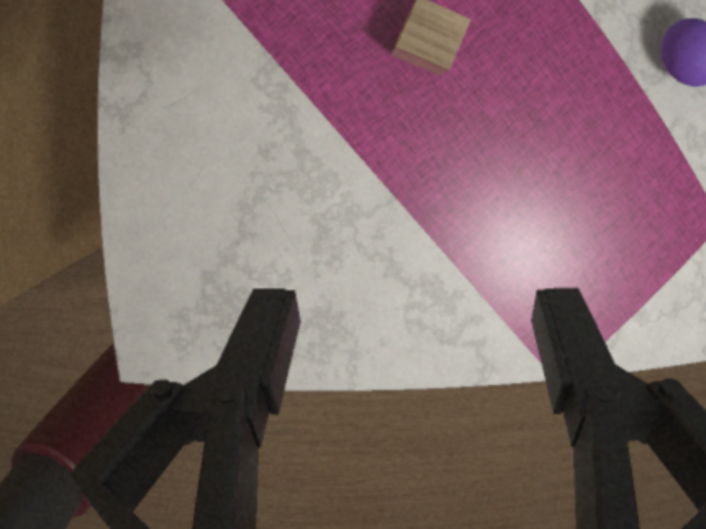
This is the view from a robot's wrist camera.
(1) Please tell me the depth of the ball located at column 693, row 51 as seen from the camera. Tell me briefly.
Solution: Estimated at 30.7 cm.
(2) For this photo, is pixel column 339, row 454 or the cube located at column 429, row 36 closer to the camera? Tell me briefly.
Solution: Should be the cube located at column 429, row 36.
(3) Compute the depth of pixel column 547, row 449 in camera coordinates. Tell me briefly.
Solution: 144.4 cm, roughly.
